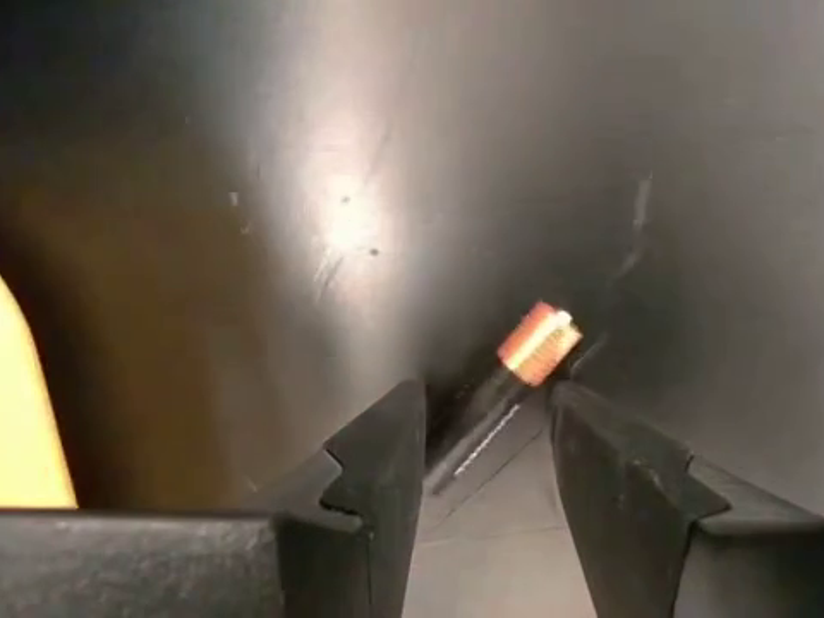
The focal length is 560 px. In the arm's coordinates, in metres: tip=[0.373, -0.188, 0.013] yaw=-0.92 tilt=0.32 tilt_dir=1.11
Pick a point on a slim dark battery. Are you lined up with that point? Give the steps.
Slim dark battery: pixel (488, 421)
Where the gripper would land: (490, 405)
Offset right in the image ≈ 0.000 m
Offset up in the image ≈ -0.004 m
Image right, in the arm's axes = (cos(yaw), sin(yaw)) = (cos(-0.92), sin(-0.92)) = (0.606, -0.796)
Image up, in the arm's axes = (-sin(yaw), cos(yaw)) = (0.796, 0.606)
Move = offset right × image right + offset up × image up = 0.000 × (0.606, -0.796) + (-0.004) × (0.796, 0.606) = (-0.003, -0.002) m
New position = tip + move = (0.373, -0.188) + (-0.003, -0.002) = (0.370, -0.190) m
Distance to move = √((-0.003)² + (-0.002)²) = 0.004 m
Lined up (within 0.02 m)? 0.004 < 0.02, so yes
